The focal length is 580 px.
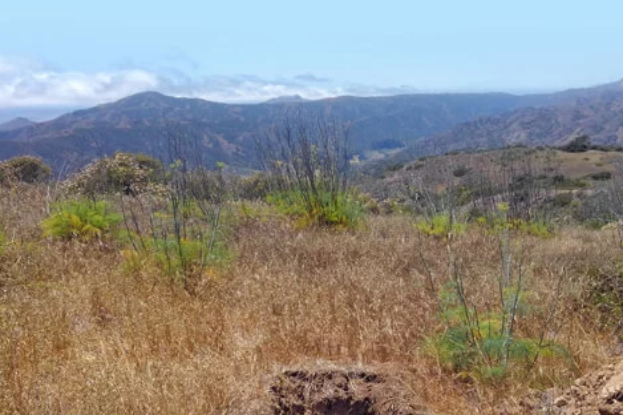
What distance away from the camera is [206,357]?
315 centimetres

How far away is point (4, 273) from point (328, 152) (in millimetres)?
4605

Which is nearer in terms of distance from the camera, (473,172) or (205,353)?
(205,353)

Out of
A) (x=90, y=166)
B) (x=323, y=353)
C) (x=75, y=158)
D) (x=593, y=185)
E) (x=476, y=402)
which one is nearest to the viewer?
(x=476, y=402)

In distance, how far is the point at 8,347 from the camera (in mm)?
3174

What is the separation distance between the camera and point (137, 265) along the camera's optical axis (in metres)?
4.76

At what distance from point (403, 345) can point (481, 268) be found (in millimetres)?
1610

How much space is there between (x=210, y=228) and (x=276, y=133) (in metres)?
3.52

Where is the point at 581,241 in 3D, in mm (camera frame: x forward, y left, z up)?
(7246, -3428, -431)

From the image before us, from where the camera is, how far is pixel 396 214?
30.3 feet

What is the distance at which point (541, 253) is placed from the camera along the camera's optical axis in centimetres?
576

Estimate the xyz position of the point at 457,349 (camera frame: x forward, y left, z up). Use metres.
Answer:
(3.25, -0.83, -0.80)

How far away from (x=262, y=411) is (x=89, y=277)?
232cm

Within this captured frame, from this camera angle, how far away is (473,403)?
2.90 metres

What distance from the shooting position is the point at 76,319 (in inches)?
152

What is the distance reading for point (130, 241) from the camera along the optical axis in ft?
17.8

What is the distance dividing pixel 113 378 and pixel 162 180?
3.89m

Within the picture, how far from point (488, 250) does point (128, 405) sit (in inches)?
162

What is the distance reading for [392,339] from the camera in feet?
11.6

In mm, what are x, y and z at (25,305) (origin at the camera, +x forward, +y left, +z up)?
(3807, 1803, -619)

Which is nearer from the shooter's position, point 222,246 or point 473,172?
point 222,246

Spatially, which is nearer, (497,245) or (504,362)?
(504,362)

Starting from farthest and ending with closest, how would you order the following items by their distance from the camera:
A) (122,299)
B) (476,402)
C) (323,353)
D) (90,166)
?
(90,166)
(122,299)
(323,353)
(476,402)
